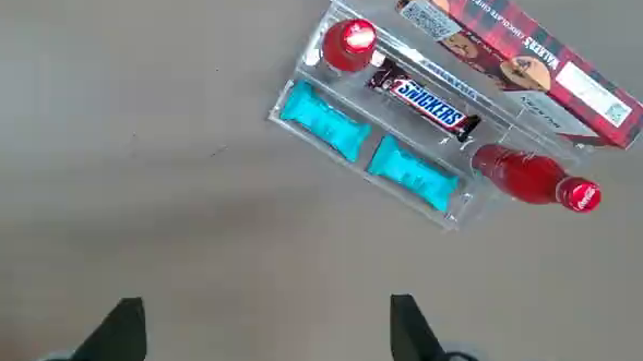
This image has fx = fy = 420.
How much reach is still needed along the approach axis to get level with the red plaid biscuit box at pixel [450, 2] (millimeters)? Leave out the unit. 224
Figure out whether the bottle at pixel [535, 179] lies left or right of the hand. right
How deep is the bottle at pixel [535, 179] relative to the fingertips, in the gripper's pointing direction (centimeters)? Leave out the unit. 25.4
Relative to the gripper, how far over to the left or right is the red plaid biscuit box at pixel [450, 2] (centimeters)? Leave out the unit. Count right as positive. 14.0
